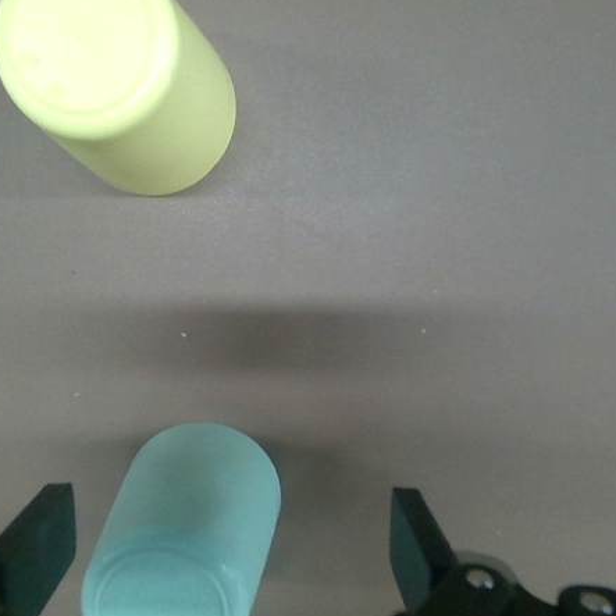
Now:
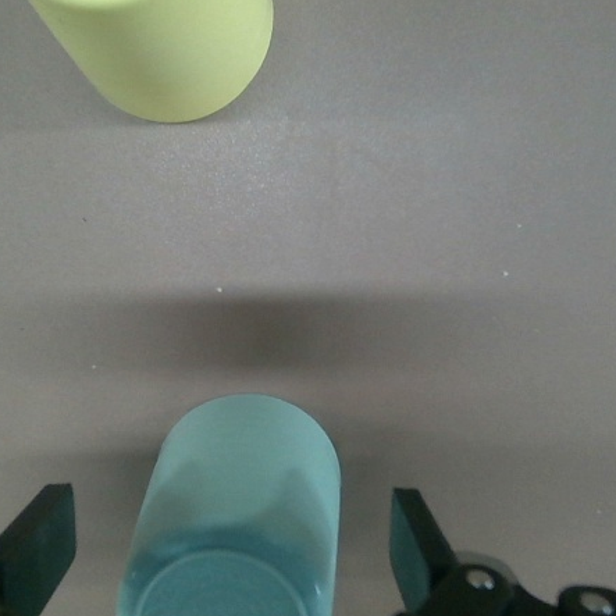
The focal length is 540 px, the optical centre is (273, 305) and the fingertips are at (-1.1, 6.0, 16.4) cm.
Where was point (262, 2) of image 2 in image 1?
[222, 112]
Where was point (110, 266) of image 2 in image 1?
[96, 308]
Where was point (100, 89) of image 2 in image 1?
[90, 167]
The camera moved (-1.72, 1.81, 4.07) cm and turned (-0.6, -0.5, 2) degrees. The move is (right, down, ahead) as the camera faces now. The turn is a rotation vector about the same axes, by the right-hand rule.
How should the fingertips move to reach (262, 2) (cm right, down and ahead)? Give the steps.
In image 1: (222, 112)
Lens distortion: small
Corrected for the turn = (222, 112) rotated by (0.6, 0.5, -2) degrees = (220, 108)
Shift in y = 108 - 2 = 106 px
Pixels from centre = 108 - 305 = -197 px
Depth = (focal length · move down - pixels from centre · move ahead) / shift = (540 · 1.81 - (-197) · 4.07) / 106 = (977.4 - (-801.79)) / 106 = 1779.19 / 106 = 16.8 cm
Right of the camera = (x - centre x) · depth / focal length = (262 - 273) · 16.8 / 540 = -0.3 cm
Down from the camera = (y - centre y) · depth / focal length = (2 - 305) · 16.8 / 540 = -9.4 cm
Offset = (right, down, depth) - fingertips = (-0.3, -9.4, 16.8) - (-1.1, 6.0, 16.4) = (0.8, -15.4, 0.4) cm
If I closed now, would that point be between the fingertips? no
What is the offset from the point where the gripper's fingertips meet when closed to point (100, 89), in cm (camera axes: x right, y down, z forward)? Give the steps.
In image 1: (90, 167)
Lens distortion: small
Corrected for the turn = (90, 167) rotated by (0.6, 0.5, -2) degrees = (90, 168)
Shift in y = 168 - 89 = 79 px
Pixels from centre = 168 - 305 = -137 px
Depth = (focal length · move down - pixels from centre · move ahead) / shift = (540 · 1.81 - (-137) · 4.07) / 79 = (977.4 - (-557.59)) / 79 = 1534.99 / 79 = 19.4 cm
Right of the camera = (x - centre x) · depth / focal length = (100 - 273) · 19.4 / 540 = -6.2 cm
Down from the camera = (y - centre y) · depth / focal length = (89 - 305) · 19.4 / 540 = -7.8 cm
Offset = (right, down, depth) - fingertips = (-6.2, -7.8, 19.4) - (-1.1, 6.0, 16.4) = (-5.1, -13.8, 3.0) cm
If I closed now, would that point be between the fingertips? no
